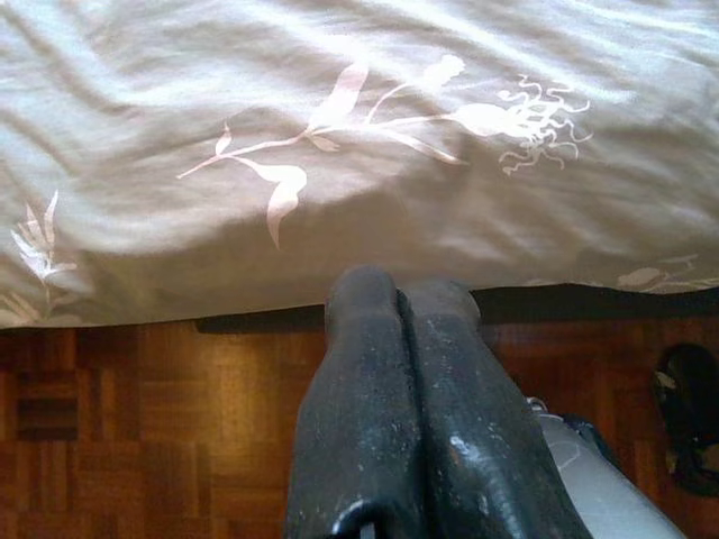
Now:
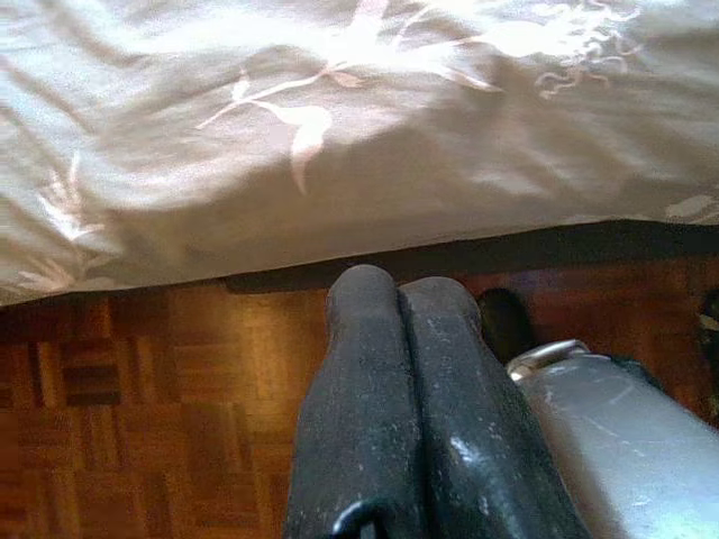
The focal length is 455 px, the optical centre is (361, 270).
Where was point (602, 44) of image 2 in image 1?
[557, 131]
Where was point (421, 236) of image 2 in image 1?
hidden
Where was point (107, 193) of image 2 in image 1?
[82, 234]
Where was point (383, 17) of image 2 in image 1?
[361, 90]
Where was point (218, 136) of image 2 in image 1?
[198, 187]
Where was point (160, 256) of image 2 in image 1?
[131, 297]
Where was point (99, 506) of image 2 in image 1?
out of view
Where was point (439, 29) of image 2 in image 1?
[412, 105]
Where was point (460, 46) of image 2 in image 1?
[430, 122]
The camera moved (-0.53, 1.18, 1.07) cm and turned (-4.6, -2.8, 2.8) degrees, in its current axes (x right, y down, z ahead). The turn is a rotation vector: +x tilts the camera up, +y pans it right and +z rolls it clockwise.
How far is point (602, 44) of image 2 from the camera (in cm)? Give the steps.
Same point in image 1: (557, 131)
Lens distortion: small
Corrected for the turn = (557, 131) rotated by (4.6, 2.8, -2.8) degrees = (582, 76)
Shift in y = 76 - 44 = 32 px
Pixels from centre = 76 - 270 = -194 px
Depth = (focal length * move down - pixels from centre * move ahead) / shift = (455 * 1.18 - (-194) * 1.07) / 32 = (536.9 - (-207.58)) / 32 = 744.48 / 32 = 23.3 cm
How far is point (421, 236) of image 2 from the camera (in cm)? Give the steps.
Same point in image 1: hidden, so can't triangulate
Depth: about 33.4 cm
